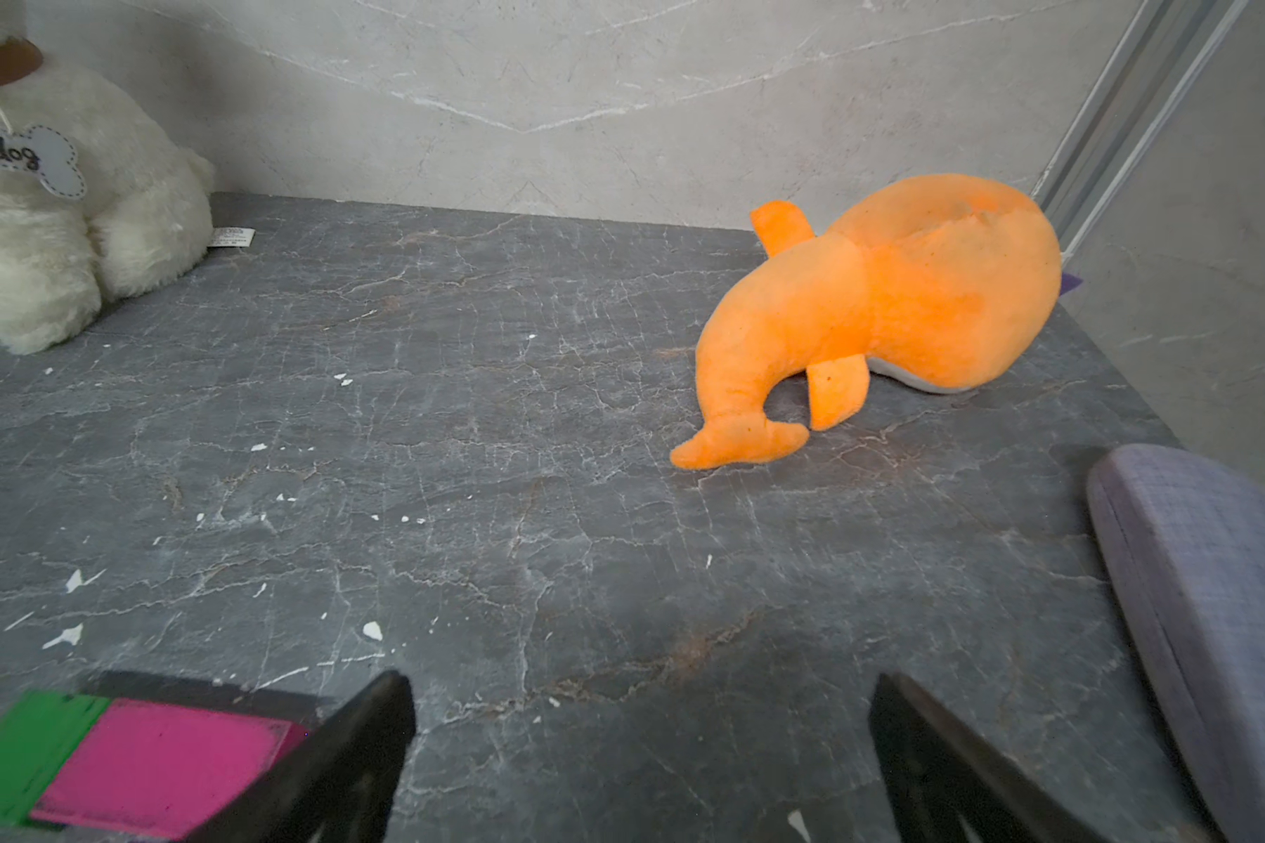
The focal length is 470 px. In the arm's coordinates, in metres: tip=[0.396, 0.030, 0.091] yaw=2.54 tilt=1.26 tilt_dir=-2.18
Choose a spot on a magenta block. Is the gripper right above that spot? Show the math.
Magenta block: at (159, 759)
Spot straight below the gripper: (642, 782)
Offset right in the picture ≈ -0.141 m
Offset up in the picture ≈ 0.000 m
Picture right, in the arm's axes = (cos(yaw), sin(yaw)) = (cos(2.54), sin(2.54)) = (-0.824, 0.566)
Picture up, in the arm's axes = (-sin(yaw), cos(yaw)) = (-0.566, -0.824)
Move = offset right · picture right + offset up · picture up = -0.141 · (-0.824, 0.566) + 0.000 · (-0.566, -0.824) = (0.116, -0.080) m
New position = tip + move = (0.396, 0.030) + (0.116, -0.080) = (0.512, -0.050) m
Distance to move = √(0.116² + (-0.080)²) = 0.141 m
Lined up (within 0.02 m)? 0.141 ≥ 0.02, so no
